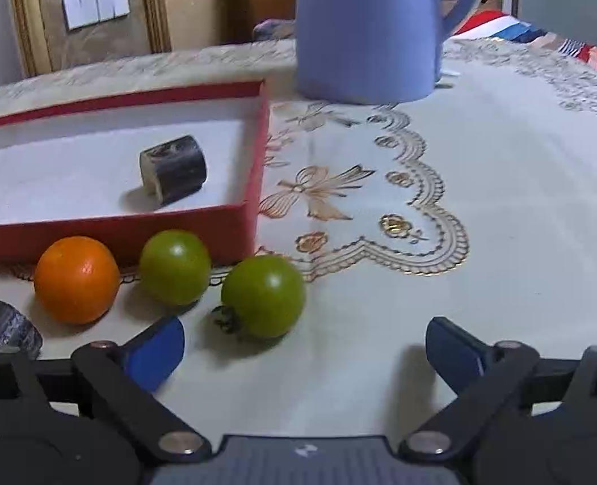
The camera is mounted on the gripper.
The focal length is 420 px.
If I drew a straight line from the spot at pixel <239, 42> to the spot at pixel <567, 403>, how long would it be?
1) 253.3 centimetres
2) 67.7 centimetres
3) 131.0 centimetres
=> 3
If I drew a straight line from the spot at pixel <176, 76> to the spot at pixel <423, 334>, how long would it be?
1) 23.9 centimetres
2) 46.2 centimetres
=> 2
If I drew a straight line from the spot at pixel <262, 287> to the spot at pixel <180, 63>, how long would it be?
1) 201.1 centimetres
2) 50.2 centimetres
3) 100.4 centimetres
4) 402.7 centimetres
=> 2
Please tell me the depth of the spot at pixel <423, 334> as seen from the camera.
1) 24.7 centimetres
2) 16.6 centimetres
3) 36.7 centimetres
4) 54.5 centimetres
=> 2
depth of the spot at pixel <567, 403>
1) 29.0 centimetres
2) 63.0 centimetres
3) 13.3 centimetres
4) 6.1 centimetres
=> 4
What's the distance to the spot at pixel <262, 287> from the camera position?
1) 28.5 centimetres
2) 8.7 centimetres
3) 51.6 centimetres
4) 15.8 centimetres
=> 4
Tell me the distance between the camera and the spot at pixel <180, 63>.
1) 55.0 centimetres
2) 28.4 centimetres
=> 1
